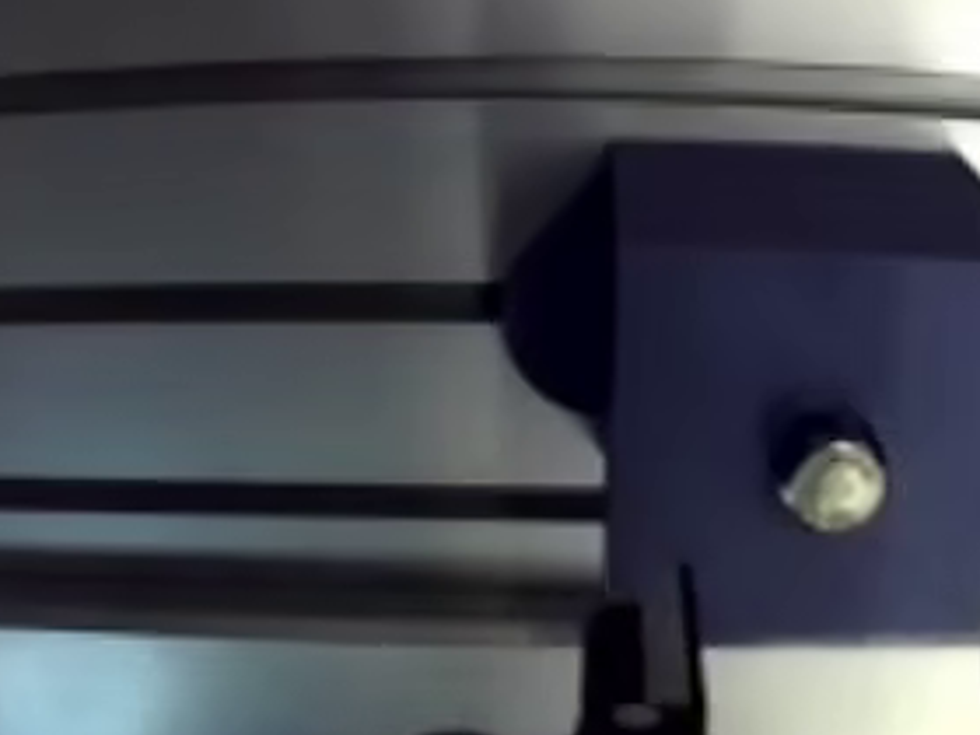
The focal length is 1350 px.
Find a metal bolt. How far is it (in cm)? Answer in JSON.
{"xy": [827, 474], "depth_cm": 22.2}
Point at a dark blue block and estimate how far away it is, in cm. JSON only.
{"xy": [827, 386], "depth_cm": 22.1}
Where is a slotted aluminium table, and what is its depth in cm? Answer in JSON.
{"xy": [12, 190], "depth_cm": 27.2}
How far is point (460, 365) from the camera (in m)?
0.296
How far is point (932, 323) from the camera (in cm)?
21.6
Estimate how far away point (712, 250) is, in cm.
21.1
